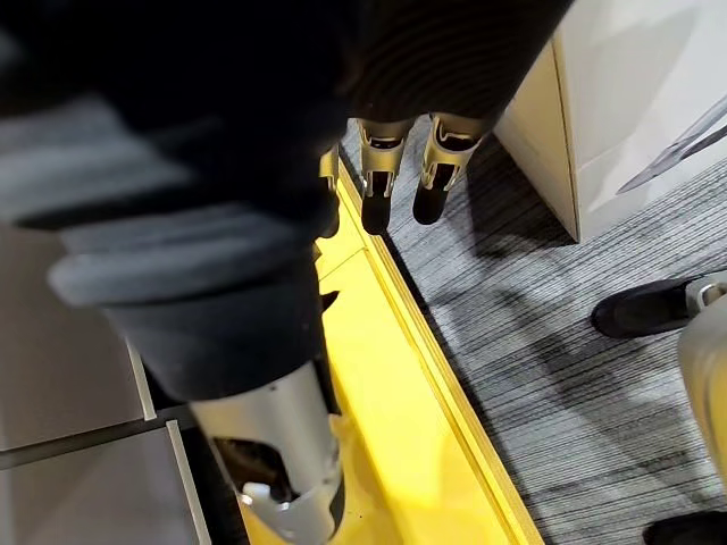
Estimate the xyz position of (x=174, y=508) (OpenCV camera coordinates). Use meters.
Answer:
(-0.438, 0.540, 0.848)

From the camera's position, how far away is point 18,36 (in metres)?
0.038

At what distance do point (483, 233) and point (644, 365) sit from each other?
29.4cm

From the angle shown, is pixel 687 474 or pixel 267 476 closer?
pixel 267 476

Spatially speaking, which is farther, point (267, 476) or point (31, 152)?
point (267, 476)

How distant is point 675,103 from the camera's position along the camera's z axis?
0.198 m

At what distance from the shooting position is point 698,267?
446 millimetres

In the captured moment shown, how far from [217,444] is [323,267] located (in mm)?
429

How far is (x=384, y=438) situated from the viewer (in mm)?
455

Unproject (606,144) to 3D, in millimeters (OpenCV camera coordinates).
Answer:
(153, -86, 210)

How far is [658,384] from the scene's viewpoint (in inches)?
18.66

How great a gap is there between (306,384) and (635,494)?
0.650m

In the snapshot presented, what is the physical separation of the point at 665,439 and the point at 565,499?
0.557 ft

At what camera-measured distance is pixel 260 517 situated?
0.090m

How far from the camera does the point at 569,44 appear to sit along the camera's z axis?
118 mm

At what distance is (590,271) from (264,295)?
576mm

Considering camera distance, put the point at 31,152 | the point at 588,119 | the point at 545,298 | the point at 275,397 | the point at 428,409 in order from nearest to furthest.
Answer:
the point at 31,152 → the point at 275,397 → the point at 588,119 → the point at 428,409 → the point at 545,298

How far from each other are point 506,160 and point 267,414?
0.614 m

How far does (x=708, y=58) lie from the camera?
0.167 meters

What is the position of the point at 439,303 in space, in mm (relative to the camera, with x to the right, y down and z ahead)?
(157, 32, 642)

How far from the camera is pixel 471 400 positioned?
61.4cm

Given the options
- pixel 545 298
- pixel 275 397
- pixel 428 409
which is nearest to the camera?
pixel 275 397
